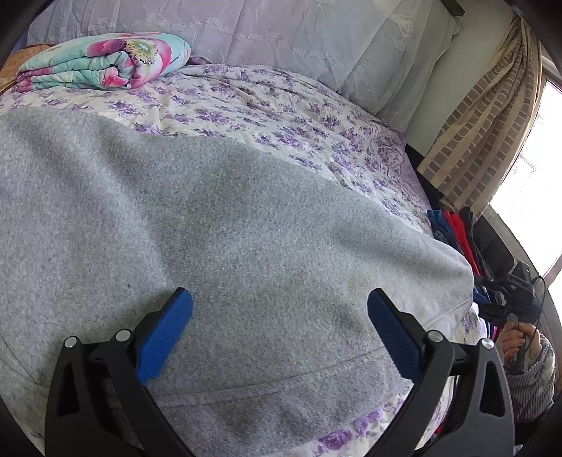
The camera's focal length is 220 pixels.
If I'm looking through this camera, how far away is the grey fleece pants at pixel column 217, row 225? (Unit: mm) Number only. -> 135
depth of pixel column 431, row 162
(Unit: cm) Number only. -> 66.7
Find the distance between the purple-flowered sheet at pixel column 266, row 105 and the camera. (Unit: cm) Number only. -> 58.3
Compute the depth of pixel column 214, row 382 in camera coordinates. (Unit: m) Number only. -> 0.080
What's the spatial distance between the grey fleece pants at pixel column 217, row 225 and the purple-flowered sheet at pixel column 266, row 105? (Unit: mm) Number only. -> 586
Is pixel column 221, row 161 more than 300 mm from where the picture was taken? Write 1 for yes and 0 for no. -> 0
